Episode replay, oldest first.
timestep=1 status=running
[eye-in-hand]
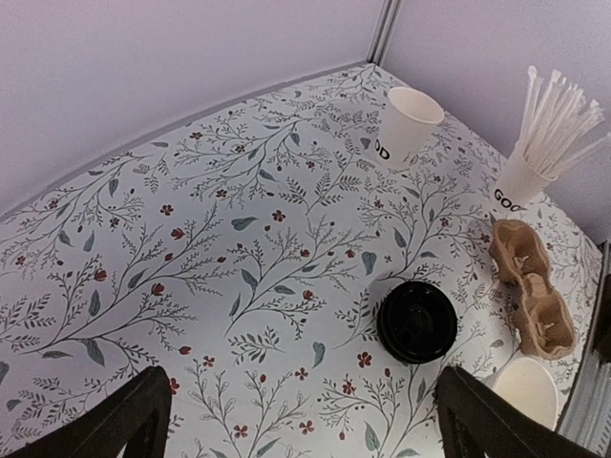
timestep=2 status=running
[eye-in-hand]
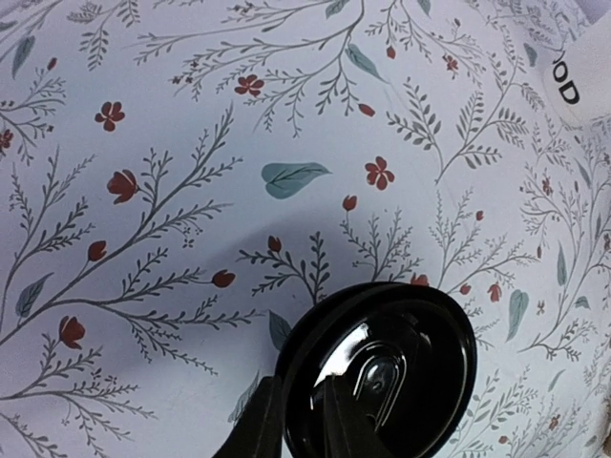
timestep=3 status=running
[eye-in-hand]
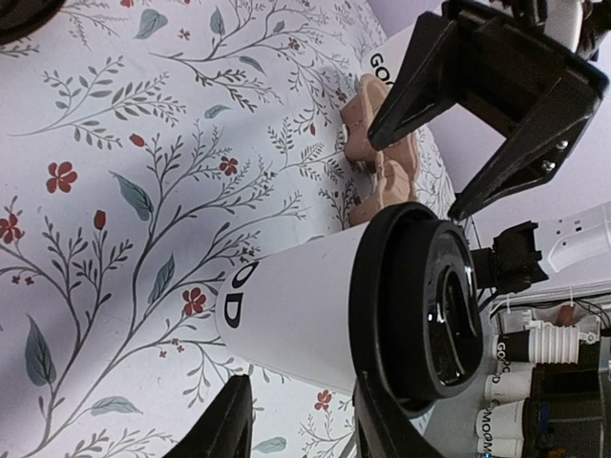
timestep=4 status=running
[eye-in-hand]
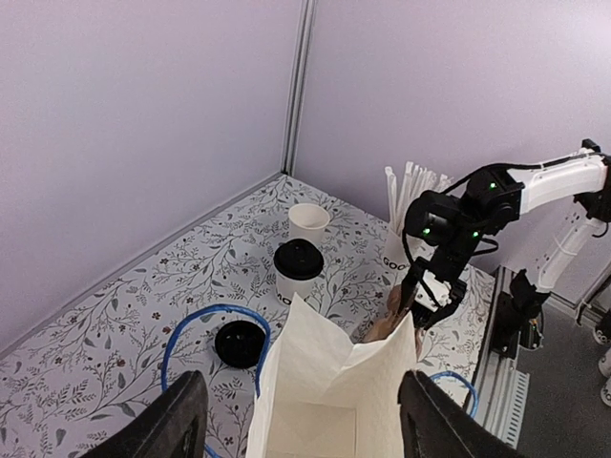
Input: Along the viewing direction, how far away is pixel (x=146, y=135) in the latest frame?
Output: Approximately 0.57 meters
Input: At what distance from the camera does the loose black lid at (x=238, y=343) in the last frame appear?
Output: Approximately 0.54 meters
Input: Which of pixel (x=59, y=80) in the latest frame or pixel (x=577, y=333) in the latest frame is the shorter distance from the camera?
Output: Pixel (x=59, y=80) in the latest frame
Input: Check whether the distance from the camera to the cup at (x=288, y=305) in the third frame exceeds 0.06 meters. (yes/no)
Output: Yes
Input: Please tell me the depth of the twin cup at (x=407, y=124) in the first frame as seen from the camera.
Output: Approximately 0.41 meters
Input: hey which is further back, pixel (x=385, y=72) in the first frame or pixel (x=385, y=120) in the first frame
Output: Pixel (x=385, y=72) in the first frame
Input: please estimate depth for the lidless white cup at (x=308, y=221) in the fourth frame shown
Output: Approximately 0.71 meters
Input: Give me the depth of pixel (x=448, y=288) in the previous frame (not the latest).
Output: Approximately 0.12 meters
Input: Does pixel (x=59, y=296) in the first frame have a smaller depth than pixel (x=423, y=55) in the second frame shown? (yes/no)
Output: No
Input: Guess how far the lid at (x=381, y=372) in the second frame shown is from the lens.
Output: Approximately 0.12 meters
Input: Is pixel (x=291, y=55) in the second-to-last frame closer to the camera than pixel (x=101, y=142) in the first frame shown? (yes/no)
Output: Yes
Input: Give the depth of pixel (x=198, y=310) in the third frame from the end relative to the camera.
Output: Approximately 0.14 meters
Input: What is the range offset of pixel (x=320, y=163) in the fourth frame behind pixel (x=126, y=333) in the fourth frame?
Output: Approximately 0.50 meters
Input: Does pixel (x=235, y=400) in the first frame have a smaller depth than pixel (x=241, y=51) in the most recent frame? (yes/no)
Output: Yes
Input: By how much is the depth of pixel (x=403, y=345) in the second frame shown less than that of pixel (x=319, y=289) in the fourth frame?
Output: 0.55 meters
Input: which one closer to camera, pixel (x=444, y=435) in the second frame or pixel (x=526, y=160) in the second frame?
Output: Pixel (x=444, y=435) in the second frame
